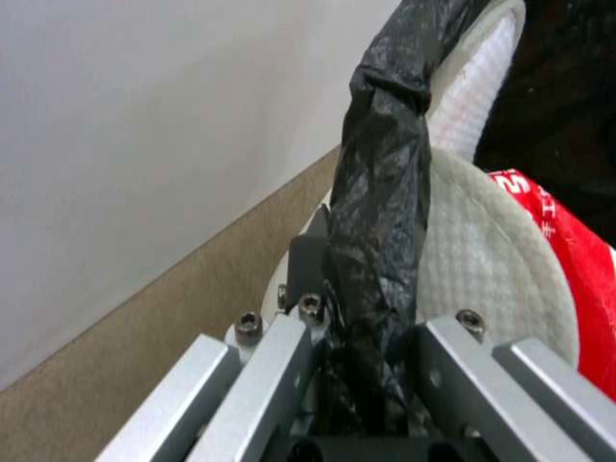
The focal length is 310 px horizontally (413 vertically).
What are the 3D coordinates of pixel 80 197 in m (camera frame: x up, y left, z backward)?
(0.028, 0.246, -0.339)

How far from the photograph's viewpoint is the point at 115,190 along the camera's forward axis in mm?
362

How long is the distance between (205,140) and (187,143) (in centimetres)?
2.4

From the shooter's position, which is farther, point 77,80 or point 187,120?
point 187,120

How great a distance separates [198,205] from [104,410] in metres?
0.228

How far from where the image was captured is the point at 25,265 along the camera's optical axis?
32.8 centimetres

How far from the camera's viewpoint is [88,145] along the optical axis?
32.2 centimetres

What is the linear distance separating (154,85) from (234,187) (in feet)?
0.560

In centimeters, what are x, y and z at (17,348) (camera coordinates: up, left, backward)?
(-10.0, 33.1, -35.7)

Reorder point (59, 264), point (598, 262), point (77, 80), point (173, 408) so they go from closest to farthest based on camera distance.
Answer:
point (173, 408)
point (598, 262)
point (77, 80)
point (59, 264)

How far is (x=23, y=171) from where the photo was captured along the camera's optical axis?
29.1 centimetres

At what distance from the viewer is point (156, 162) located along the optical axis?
1.255ft

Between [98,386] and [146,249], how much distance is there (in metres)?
0.141

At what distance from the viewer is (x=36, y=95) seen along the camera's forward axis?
274 millimetres

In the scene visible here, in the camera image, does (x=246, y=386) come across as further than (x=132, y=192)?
No

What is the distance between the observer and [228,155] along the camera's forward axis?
0.454 m

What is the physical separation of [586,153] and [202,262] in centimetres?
45.1

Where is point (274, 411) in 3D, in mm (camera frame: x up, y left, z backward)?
(-30, 7, -71)

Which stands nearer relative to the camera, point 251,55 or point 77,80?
point 77,80

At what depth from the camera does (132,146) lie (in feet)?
1.163

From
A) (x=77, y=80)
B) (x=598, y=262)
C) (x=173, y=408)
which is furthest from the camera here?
(x=77, y=80)

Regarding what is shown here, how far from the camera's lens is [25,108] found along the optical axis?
0.895 ft
